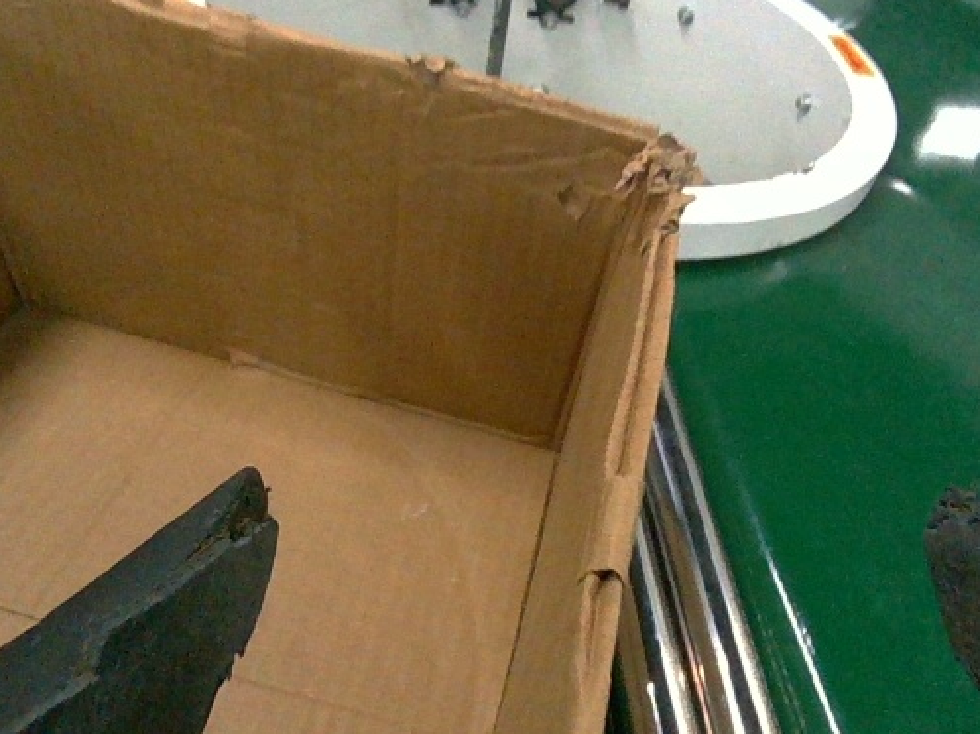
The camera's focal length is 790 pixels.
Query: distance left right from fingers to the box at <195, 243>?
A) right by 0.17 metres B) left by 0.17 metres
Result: B
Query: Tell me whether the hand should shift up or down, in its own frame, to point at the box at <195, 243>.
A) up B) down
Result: B
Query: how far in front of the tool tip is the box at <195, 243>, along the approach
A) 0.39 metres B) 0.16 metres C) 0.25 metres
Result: C
